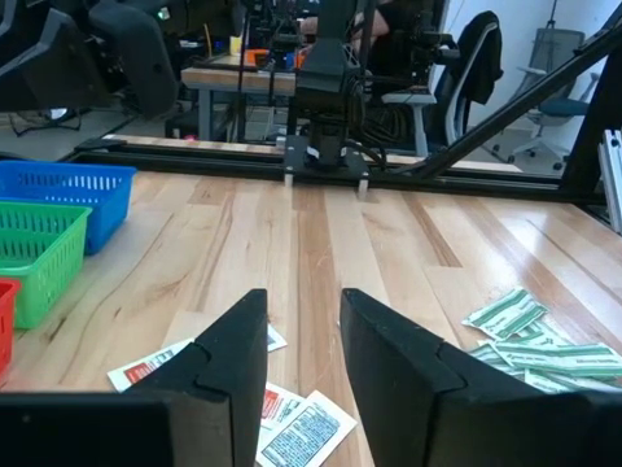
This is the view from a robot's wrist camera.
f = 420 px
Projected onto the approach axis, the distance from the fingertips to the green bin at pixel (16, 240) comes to 25 centimeters.
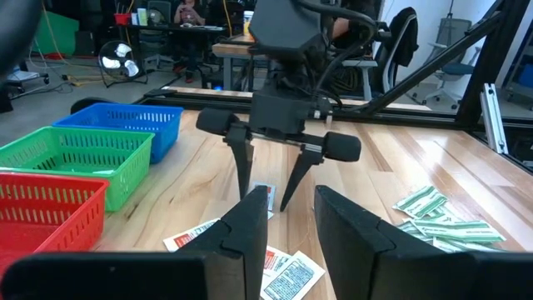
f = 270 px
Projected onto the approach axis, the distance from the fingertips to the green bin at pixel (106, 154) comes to 25 centimeters.
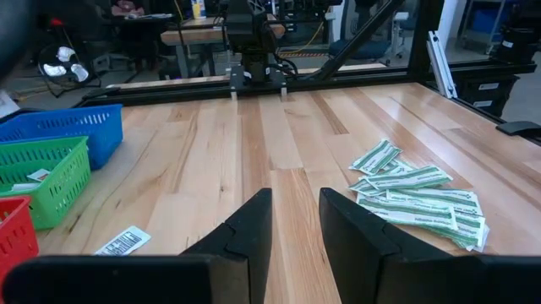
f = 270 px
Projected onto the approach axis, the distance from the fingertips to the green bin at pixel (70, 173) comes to 17 centimeters.
